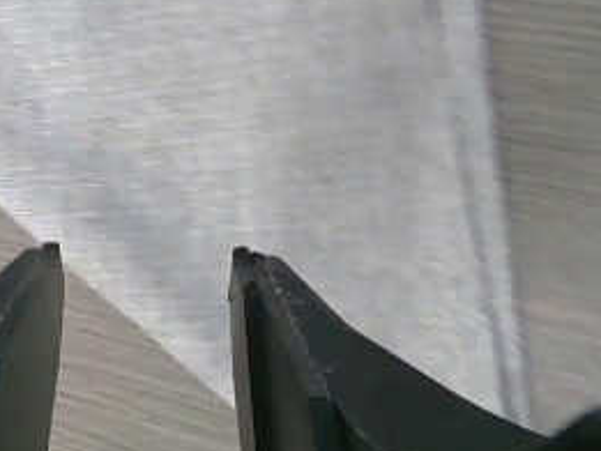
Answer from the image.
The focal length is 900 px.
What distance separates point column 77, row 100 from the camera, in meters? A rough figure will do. 0.25 meters
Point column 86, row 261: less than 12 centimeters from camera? no
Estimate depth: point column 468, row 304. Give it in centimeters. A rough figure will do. 23 centimeters
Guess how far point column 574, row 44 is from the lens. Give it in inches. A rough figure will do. 8 inches
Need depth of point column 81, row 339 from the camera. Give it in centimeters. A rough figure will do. 27 centimeters
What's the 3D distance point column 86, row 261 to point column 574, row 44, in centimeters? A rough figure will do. 14 centimeters
